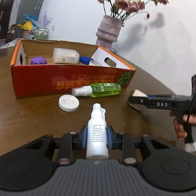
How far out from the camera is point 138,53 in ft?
2.319

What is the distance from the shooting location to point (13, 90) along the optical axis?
7.67 inches

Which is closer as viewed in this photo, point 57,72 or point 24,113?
point 24,113

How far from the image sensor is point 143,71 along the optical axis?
67.3 cm

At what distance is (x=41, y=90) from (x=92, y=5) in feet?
3.828

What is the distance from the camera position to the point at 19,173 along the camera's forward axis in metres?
0.038

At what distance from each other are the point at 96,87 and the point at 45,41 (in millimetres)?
264

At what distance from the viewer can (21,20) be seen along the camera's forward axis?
1.659 m

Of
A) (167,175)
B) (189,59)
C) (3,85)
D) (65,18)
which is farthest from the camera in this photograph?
(65,18)

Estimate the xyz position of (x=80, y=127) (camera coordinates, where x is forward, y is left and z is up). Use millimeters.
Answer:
(189, 30, -51)

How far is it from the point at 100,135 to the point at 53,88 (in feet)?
0.482

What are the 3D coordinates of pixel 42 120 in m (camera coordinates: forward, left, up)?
(0.171, 0.094, -0.038)

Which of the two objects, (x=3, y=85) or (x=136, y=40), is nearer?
(x=3, y=85)

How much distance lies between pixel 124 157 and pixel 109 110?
0.189 m

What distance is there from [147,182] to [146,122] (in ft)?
0.793

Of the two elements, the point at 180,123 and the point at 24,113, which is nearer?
the point at 24,113

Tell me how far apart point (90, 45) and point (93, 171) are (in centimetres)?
47.1

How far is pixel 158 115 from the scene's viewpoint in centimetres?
30.8

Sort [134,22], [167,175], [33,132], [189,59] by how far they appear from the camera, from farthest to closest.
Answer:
[134,22] > [189,59] > [33,132] > [167,175]

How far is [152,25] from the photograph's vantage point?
1.853ft

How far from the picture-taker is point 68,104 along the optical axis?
0.209m

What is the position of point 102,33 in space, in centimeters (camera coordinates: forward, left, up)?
(57.3, -2.6, 37.1)

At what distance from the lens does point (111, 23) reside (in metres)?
0.527
